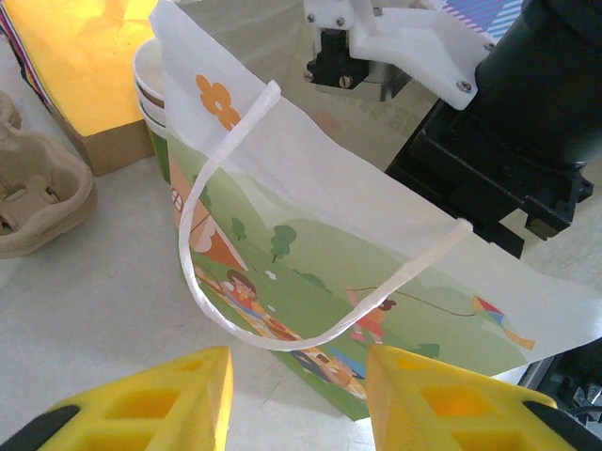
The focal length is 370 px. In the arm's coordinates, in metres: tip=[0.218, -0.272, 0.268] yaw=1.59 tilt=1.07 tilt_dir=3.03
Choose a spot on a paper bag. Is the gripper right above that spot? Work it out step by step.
Paper bag: at (310, 243)
Where the gripper would land: (225, 441)
Offset right in the picture ≈ 0.014 m
Offset up in the picture ≈ 0.060 m
Picture right, in the arm's axes = (cos(yaw), sin(yaw)) = (cos(1.59), sin(1.59)) = (-0.019, 1.000)
Picture up, in the arm's axes = (-sin(yaw), cos(yaw)) = (-1.000, -0.019)
Move = offset right × picture right + offset up × picture up = 0.014 × (-0.019, 1.000) + 0.060 × (-1.000, -0.019) = (-0.060, 0.013) m
New position = tip + move = (0.218, -0.272) + (-0.060, 0.013) = (0.158, -0.259) m
Length of the move = √((-0.060)² + 0.013²) = 0.061 m
Lined up (within 0.02 m)? 0.061 ≥ 0.02, so no
